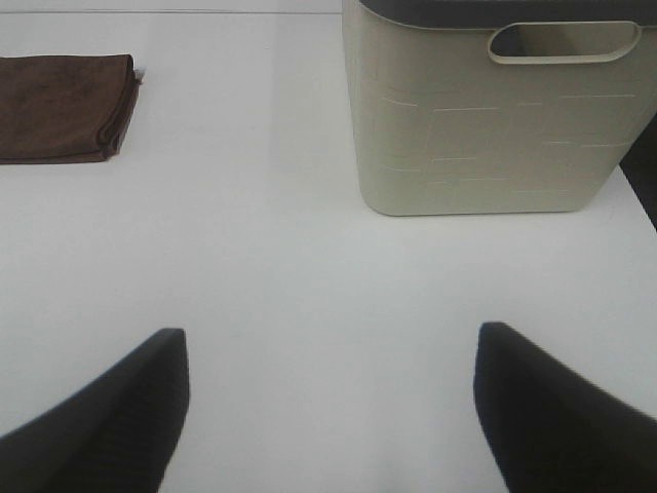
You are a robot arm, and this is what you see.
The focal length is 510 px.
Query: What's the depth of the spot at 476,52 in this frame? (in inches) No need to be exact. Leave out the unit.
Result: 13
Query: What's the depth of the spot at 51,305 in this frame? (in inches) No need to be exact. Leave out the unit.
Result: 16
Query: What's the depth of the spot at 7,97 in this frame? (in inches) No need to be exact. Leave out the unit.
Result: 21
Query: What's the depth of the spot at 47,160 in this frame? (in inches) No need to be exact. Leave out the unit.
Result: 20
